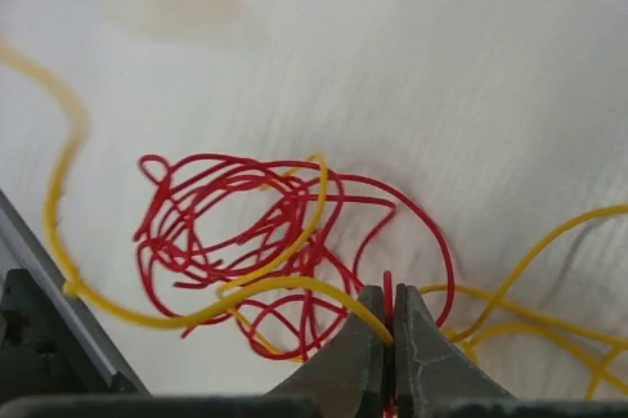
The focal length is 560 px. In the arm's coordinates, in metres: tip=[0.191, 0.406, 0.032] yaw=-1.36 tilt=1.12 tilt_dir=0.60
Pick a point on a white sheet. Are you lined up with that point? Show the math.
White sheet: at (548, 70)
Spot straight below the gripper: (436, 293)
Offset right in the image ≈ 0.037 m
Offset up in the image ≈ 0.060 m
Image right, in the arm's axes = (cos(yaw), sin(yaw)) = (cos(-1.36), sin(-1.36)) = (0.209, -0.978)
Image up, in the arm's axes = (-sin(yaw), cos(yaw)) = (0.978, 0.209)
Move = offset right × image right + offset up × image up = 0.037 × (0.209, -0.978) + 0.060 × (0.978, 0.209) = (0.066, -0.024) m
New position = tip + move = (0.191, 0.406) + (0.066, -0.024) = (0.257, 0.382) m
Length of the move = √(0.066² + (-0.024)²) = 0.070 m
Lined up (within 0.02 m)? 0.070 ≥ 0.02, so no
